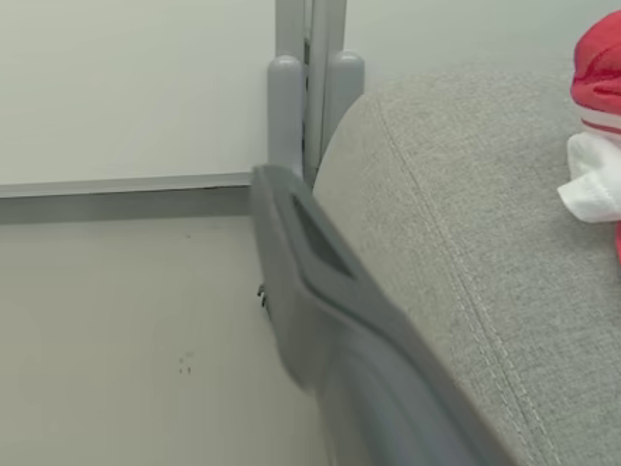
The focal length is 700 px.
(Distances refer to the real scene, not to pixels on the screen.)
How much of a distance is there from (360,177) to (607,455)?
0.24m

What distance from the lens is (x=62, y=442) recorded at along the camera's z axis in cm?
65.9

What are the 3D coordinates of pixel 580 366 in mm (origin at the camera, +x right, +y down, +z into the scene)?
(102, 51, 329)

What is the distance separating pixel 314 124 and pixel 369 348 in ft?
2.59

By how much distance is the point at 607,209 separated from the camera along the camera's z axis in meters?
0.36

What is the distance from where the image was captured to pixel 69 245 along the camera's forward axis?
0.88 m

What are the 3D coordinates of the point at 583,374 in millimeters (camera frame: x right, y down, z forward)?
(102, 53, 326)

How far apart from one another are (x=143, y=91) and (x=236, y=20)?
5.46 inches

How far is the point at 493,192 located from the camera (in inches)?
16.47

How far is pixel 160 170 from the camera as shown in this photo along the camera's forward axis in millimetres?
875

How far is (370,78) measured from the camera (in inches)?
33.22

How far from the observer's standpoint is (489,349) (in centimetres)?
35.2

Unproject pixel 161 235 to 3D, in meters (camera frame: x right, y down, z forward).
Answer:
(-0.190, 0.007, 0.910)

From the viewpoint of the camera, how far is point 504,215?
0.40 metres

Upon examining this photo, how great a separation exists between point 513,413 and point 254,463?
0.39 meters

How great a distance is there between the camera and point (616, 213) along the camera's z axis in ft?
1.17
